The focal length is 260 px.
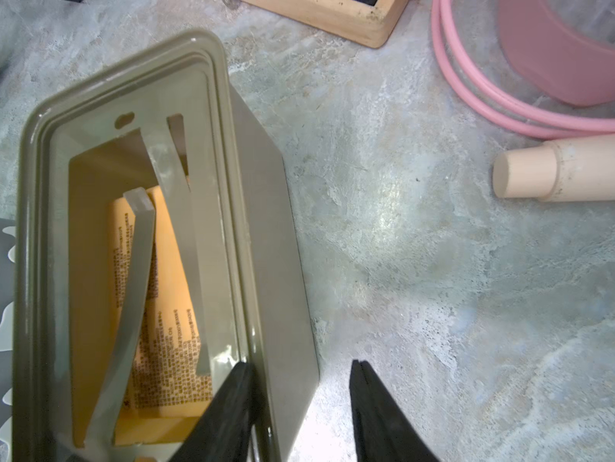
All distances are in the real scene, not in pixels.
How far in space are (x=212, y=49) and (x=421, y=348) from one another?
18.1 cm

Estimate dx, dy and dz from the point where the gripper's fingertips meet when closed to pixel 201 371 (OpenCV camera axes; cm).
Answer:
(-4.1, 0.4, 1.0)

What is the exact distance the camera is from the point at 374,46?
6.88 inches

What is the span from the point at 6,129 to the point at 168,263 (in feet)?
0.974

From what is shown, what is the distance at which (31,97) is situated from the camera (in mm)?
248

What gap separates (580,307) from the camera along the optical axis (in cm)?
14.3

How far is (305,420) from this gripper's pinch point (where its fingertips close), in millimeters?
94

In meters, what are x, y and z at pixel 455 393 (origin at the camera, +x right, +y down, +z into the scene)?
(0.084, 0.086, 0.152)

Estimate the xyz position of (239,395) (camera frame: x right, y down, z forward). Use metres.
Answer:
(-0.020, 0.045, 0.076)

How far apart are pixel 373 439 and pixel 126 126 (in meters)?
0.148

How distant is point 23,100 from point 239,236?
0.329 metres

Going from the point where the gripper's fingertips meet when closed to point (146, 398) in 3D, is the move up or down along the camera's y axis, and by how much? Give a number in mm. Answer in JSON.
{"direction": "down", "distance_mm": 20}

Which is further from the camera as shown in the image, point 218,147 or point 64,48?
point 64,48

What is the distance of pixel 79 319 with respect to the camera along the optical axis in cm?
11.2

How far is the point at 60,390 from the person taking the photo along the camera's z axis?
103 mm

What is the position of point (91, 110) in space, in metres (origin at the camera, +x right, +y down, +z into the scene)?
(-0.105, -0.054, 0.121)

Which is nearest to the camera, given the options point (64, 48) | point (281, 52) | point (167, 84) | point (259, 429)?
point (259, 429)

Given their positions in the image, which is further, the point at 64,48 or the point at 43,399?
the point at 64,48

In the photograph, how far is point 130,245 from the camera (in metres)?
0.127

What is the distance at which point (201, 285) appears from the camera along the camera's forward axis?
9.8 centimetres

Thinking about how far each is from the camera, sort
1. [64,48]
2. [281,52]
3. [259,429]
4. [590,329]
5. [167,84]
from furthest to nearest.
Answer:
[64,48]
[281,52]
[590,329]
[167,84]
[259,429]

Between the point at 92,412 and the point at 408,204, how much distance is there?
0.611 feet

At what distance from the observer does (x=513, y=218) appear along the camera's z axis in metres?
0.153

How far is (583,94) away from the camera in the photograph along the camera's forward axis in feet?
0.464

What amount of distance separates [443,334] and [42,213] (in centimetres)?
21.7

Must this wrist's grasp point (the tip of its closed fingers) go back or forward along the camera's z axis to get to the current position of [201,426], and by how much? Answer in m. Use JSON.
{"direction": "back", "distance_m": 0.029}

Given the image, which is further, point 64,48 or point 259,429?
point 64,48
